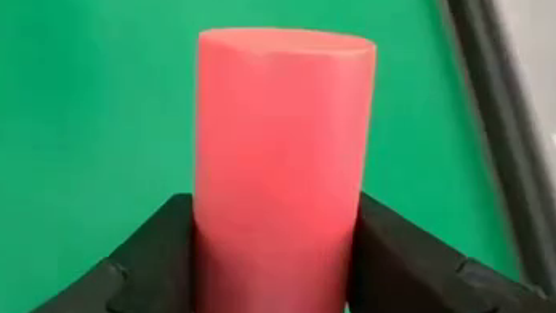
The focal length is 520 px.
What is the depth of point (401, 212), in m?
0.273
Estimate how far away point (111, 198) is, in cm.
24.7
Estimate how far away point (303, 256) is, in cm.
8.4
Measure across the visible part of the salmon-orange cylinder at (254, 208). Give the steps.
True span ≈ 2.8 cm
Edge pixels: (194, 207), (356, 211)
Span in pixels = √((356 - 194)² + (211 - 207)²) = 162 px
